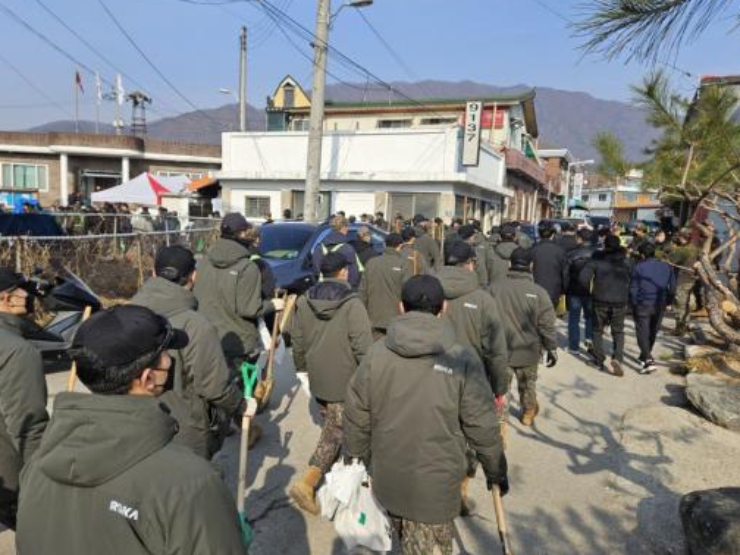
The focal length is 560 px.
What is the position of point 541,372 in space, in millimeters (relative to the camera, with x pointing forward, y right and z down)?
(8364, 2535, 1406)

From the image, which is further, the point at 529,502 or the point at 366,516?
the point at 529,502

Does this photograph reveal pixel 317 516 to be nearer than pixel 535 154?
Yes

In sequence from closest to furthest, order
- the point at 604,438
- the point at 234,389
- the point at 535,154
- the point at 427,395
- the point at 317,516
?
the point at 427,395, the point at 234,389, the point at 317,516, the point at 604,438, the point at 535,154

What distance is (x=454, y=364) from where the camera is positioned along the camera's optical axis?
281cm

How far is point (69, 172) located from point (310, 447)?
36984 millimetres

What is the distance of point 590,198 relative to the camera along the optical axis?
246ft

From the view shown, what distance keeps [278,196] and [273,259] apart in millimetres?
12750

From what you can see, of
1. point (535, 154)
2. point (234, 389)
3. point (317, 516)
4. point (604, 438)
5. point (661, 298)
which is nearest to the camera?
point (234, 389)

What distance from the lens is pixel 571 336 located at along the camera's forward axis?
9.68m

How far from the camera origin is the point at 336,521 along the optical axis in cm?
310

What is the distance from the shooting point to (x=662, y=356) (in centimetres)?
933

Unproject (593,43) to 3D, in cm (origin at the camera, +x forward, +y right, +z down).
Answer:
(211, 83, -87)

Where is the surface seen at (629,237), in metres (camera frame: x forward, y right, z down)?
(20.91, 9.55, -1.48)

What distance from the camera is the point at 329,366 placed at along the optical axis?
14.5 feet

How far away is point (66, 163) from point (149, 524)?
40.0 m

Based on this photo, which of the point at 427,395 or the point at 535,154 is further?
the point at 535,154

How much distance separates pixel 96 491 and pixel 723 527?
3541 millimetres

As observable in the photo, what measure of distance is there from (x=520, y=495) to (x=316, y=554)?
1.85 meters

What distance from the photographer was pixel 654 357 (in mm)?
9323

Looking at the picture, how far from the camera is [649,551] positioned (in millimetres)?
3900

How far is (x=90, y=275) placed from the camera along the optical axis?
1100cm

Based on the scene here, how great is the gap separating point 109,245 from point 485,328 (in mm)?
10360
